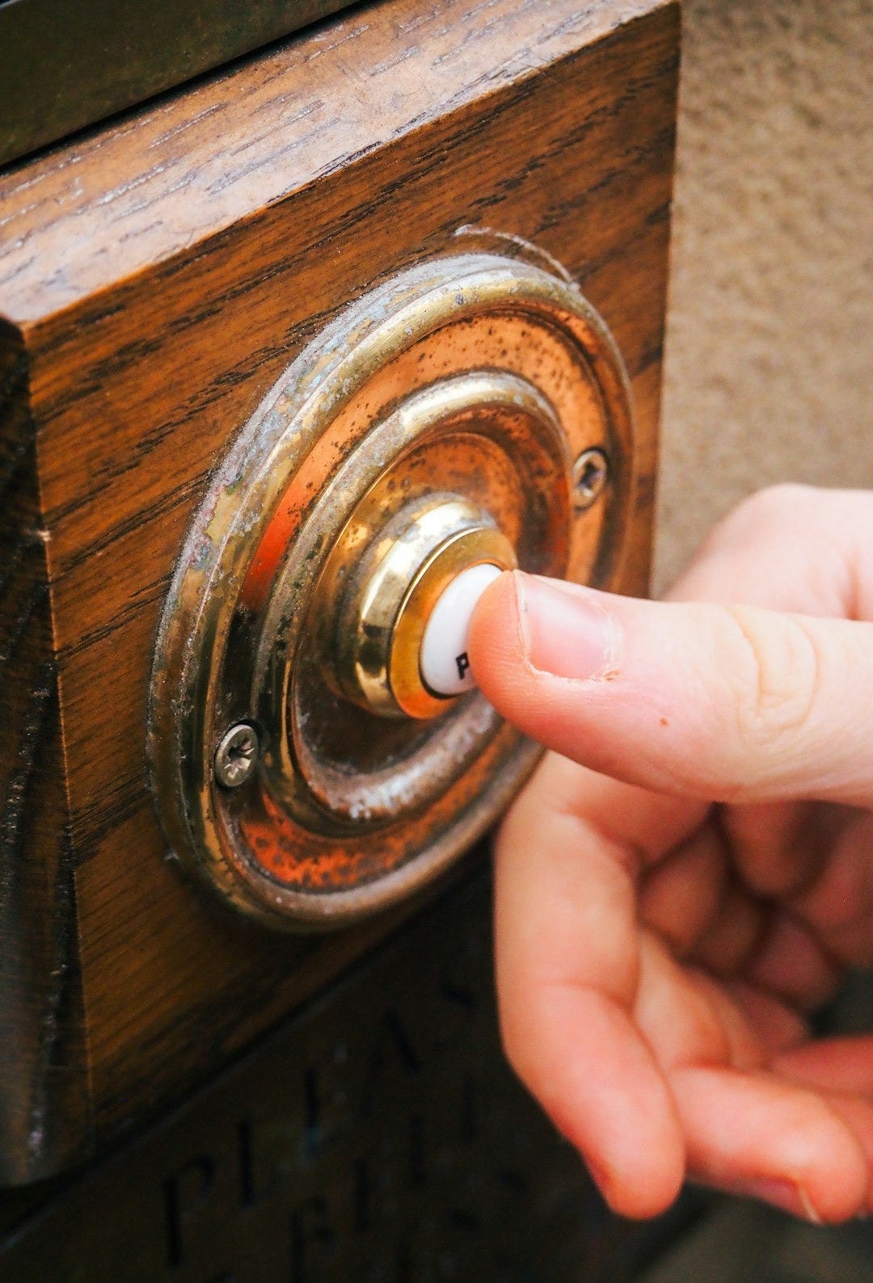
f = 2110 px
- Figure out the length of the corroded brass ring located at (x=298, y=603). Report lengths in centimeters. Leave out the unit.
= 7.4
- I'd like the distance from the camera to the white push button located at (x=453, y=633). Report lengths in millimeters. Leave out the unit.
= 224
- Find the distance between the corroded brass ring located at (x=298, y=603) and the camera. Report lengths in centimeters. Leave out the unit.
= 21.1
